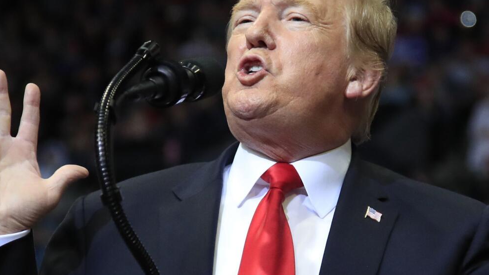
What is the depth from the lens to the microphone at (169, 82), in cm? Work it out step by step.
Edges: (122, 92), (222, 86)
Actual span across the line of sight ≈ 11.4 cm
Span in pixels = √((222 - 122)² + (92 - 86)²) = 100 px
Focal length ≈ 3510 px
Depth = focal length × actual span / span in pixels = 3510 × 11.4 / 100 = 400.1 cm
